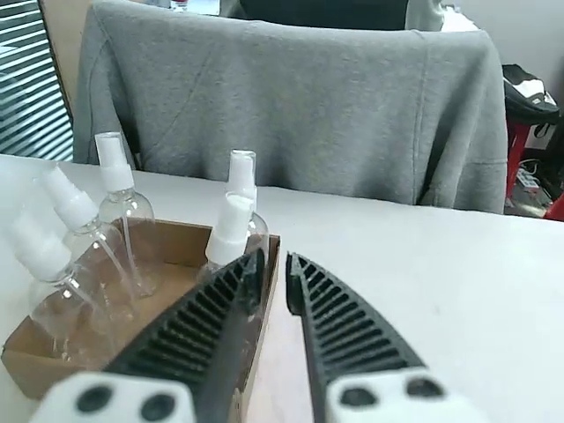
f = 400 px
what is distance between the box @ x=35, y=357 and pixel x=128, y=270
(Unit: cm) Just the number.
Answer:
9.4
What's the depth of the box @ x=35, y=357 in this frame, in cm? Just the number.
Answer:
24.2
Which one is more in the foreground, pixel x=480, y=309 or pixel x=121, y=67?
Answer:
pixel x=480, y=309
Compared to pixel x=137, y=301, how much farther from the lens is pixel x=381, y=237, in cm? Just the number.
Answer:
11.2
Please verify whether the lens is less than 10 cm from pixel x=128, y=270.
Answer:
No.
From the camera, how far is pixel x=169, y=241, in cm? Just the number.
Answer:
36.2
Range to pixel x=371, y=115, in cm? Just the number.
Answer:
45.7
